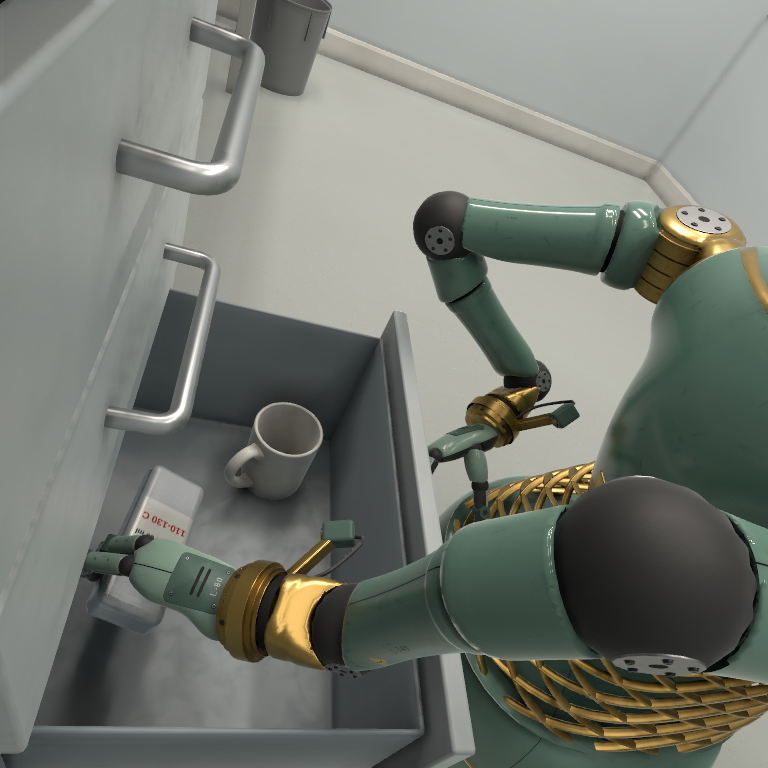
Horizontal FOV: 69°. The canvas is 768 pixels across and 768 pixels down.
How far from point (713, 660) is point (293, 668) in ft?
1.511

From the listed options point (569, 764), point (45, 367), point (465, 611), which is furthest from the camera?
point (569, 764)

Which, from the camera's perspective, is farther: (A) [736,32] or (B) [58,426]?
(A) [736,32]

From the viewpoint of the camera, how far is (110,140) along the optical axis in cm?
18.5

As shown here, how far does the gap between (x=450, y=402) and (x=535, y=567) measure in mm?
891

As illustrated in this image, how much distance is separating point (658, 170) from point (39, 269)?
310.3 centimetres

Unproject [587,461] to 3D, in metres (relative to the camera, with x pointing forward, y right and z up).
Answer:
(1.138, 0.412, -0.157)

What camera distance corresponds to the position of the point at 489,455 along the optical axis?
3.430ft

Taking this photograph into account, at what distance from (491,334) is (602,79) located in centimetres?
236.6

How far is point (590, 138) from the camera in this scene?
2.615 metres

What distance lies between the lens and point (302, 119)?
1777 mm

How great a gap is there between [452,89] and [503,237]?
2186 millimetres

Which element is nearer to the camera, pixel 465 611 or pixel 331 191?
pixel 465 611

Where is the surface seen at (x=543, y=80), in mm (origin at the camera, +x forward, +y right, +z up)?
(2428, 690, 1313)

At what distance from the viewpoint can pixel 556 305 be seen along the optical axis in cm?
154.8

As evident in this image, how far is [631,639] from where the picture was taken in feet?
0.632

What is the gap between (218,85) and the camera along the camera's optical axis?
5.644 feet

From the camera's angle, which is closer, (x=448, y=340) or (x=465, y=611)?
(x=465, y=611)

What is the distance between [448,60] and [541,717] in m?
2.468

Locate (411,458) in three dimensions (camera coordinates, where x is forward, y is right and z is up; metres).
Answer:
(0.502, 0.025, -0.067)

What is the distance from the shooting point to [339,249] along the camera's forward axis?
133.9 cm

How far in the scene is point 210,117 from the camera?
1558mm

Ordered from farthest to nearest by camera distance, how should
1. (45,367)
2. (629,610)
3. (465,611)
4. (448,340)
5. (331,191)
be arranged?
1. (331,191)
2. (448,340)
3. (465,611)
4. (629,610)
5. (45,367)
